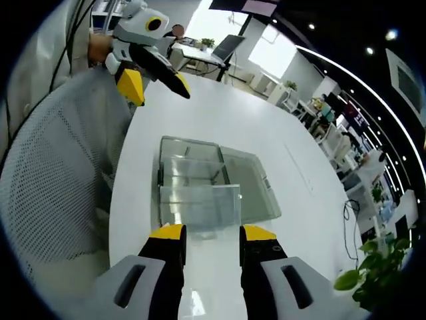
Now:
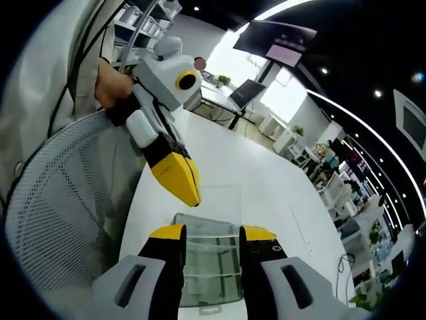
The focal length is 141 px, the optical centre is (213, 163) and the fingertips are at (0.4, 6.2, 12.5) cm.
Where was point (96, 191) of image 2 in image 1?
[91, 133]
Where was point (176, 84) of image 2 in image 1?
[145, 28]
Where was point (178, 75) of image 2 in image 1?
[146, 21]
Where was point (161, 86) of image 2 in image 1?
[134, 34]
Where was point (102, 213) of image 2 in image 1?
[97, 153]
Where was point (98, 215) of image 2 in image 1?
[94, 155]
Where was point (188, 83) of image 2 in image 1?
[155, 25]
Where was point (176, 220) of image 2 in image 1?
[162, 146]
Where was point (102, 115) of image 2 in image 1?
[92, 70]
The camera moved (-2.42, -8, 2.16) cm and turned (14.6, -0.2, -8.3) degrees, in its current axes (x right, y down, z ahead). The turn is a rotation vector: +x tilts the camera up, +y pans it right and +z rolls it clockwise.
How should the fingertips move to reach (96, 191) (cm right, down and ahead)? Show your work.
In image 1: (91, 133)
Lens distortion: too large to triangulate
Estimated depth ~ 17.1 cm
Right of the camera ~ -19.3 cm
Down from the camera ~ 4.7 cm
From the fingertips = (right, down, depth) - fingertips = (-19.3, 4.7, 17.1) - (0.4, 6.2, 12.5) = (-19.7, -1.5, 4.6) cm
Between the fingers? no
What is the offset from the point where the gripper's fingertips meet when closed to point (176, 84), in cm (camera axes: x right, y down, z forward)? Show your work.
In image 1: (145, 28)
Lens distortion: too large to triangulate
Estimated depth ~ 13.9 cm
Right of the camera ~ -4.3 cm
Down from the camera ~ -9.0 cm
From the fingertips = (right, down, depth) - fingertips = (-4.3, -9.0, 13.9) - (0.4, 6.2, 12.5) = (-4.7, -15.2, 1.4) cm
Between the fingers? no
